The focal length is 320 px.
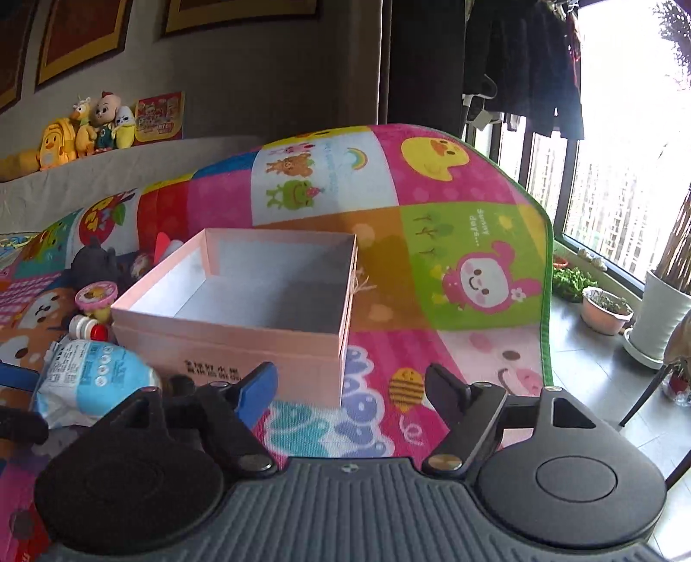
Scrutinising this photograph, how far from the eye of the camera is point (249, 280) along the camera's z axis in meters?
0.40

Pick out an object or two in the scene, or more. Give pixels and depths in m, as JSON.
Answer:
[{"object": "open pale pink cardboard box", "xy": [233, 333], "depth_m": 0.208}]

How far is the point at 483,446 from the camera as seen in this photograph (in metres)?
0.06

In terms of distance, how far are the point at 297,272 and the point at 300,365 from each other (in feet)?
0.64

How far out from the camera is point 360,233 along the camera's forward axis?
422 mm

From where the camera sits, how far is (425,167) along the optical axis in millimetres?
455

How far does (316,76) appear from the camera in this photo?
3.431ft

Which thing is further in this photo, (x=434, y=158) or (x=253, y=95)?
(x=253, y=95)

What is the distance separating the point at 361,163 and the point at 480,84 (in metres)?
1.11

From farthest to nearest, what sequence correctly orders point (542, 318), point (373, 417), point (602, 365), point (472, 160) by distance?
1. point (602, 365)
2. point (472, 160)
3. point (542, 318)
4. point (373, 417)

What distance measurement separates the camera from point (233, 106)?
106.8 cm

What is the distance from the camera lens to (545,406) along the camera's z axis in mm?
72

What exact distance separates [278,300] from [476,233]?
0.912 ft

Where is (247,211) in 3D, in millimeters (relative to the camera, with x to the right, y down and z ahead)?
(-141, -111, 424)

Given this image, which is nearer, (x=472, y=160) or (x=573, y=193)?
(x=472, y=160)

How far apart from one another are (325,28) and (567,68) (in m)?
1.20

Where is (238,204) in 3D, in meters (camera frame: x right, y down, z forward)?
(-0.156, -0.122, 0.424)

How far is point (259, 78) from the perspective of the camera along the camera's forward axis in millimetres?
1033
